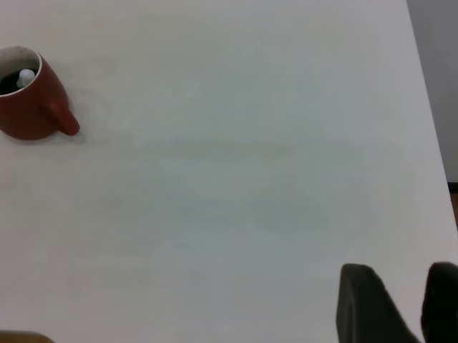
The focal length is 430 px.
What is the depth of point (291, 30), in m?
0.668
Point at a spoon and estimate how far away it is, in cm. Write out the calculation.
Location: (26, 75)
Endpoints: (17, 85), (31, 71)
Size in pixels = √((31 - 17)² + (85 - 71)²) = 20 px
Actual size ≈ 2.5 cm
Distance = focal length × actual size / size in pixels = 430 × 2.5 / 20 = 53.8 cm
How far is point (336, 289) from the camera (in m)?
0.476
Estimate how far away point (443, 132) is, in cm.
97.0
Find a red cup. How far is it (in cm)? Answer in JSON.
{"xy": [31, 107], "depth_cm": 51.3}
